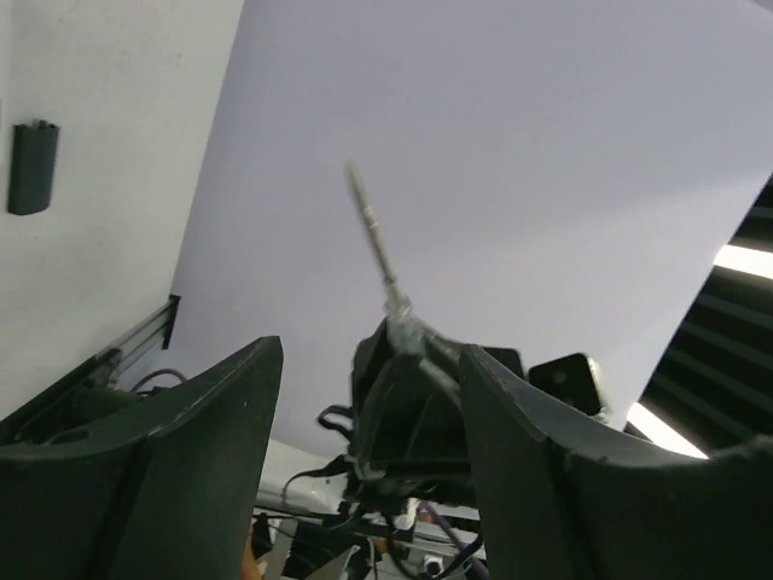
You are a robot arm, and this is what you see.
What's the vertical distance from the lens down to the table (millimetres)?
The camera is 187 mm above the table.

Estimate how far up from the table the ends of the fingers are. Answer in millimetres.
To bring its tips level with the table, the hand must descend 212 mm.

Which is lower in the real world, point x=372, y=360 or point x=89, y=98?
Of point x=372, y=360 and point x=89, y=98, point x=89, y=98 is lower.

